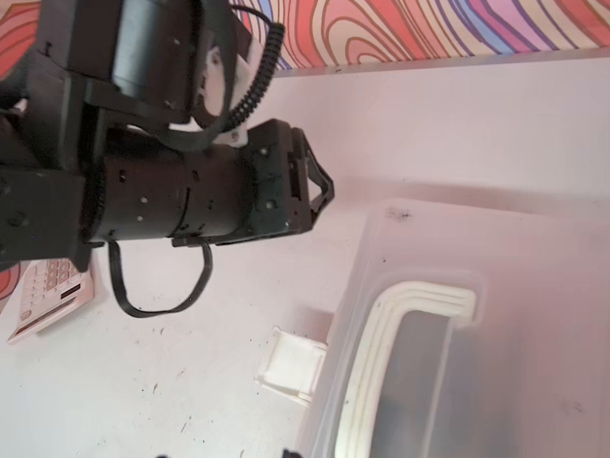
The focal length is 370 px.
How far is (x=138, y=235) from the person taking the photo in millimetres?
178

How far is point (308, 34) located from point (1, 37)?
47.9cm

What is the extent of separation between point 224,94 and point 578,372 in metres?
0.228

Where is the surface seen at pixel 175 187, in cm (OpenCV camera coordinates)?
(-6.9, -2.0, 18.4)

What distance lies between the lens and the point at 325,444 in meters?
0.212

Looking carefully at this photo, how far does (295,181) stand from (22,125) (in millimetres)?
156

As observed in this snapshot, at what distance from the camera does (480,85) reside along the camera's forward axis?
0.511 metres

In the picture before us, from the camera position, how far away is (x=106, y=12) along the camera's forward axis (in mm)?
131

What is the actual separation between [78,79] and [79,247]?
2.53 inches

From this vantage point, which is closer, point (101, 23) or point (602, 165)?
point (101, 23)

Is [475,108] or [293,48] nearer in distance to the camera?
[475,108]

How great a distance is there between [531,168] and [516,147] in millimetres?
29

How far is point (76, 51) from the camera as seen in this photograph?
0.418 ft

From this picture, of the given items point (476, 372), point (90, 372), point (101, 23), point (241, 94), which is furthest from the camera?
point (90, 372)

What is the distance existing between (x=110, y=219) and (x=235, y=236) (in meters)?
0.100

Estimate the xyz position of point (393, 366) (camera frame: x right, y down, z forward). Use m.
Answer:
(0.053, 0.081, 0.240)

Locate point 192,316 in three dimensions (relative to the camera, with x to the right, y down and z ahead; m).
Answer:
(-0.136, 0.099, 0.416)

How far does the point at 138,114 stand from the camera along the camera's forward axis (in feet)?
0.493

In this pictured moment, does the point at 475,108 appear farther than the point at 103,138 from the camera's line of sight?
Yes

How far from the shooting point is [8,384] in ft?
1.353

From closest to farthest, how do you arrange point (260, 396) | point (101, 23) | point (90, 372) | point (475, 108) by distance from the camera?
point (101, 23), point (260, 396), point (90, 372), point (475, 108)

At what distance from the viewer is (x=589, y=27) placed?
512 mm

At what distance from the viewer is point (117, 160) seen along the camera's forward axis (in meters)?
0.156
